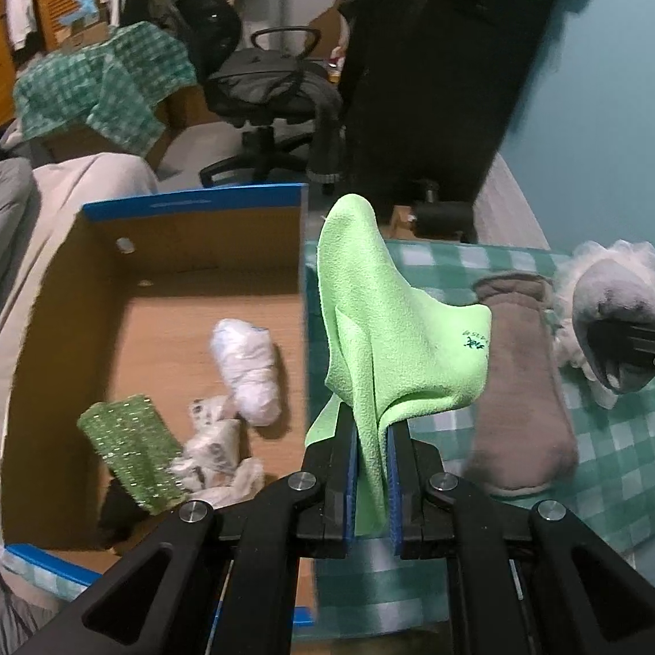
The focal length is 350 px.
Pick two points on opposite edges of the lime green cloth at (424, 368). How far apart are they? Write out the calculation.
Physical size ≈ 5.7 cm
Opposite edges: (329, 363), (486, 372)
Size in pixels = √((486 - 329)² + (372 - 363)²) = 157 px
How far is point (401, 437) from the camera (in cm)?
10.0
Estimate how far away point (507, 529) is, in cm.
6.6
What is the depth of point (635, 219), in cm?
54.6
